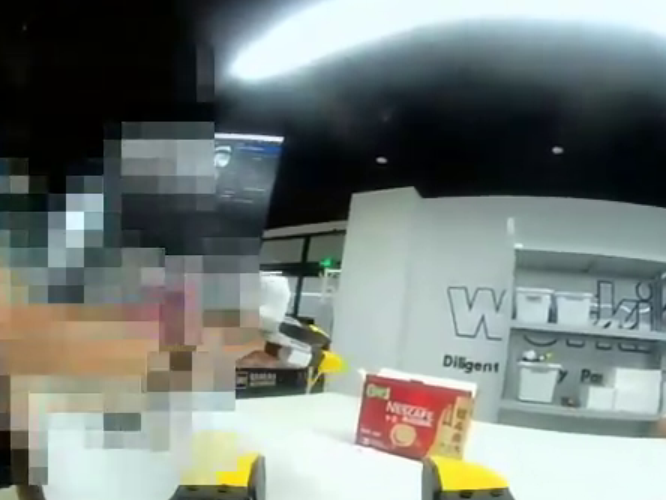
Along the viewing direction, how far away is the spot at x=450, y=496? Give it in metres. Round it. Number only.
0.07
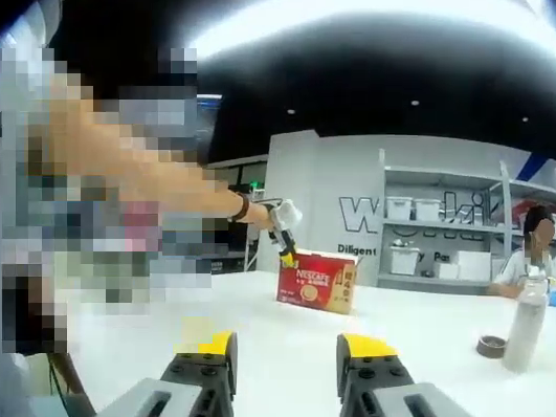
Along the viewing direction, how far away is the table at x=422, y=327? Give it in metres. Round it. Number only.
0.45
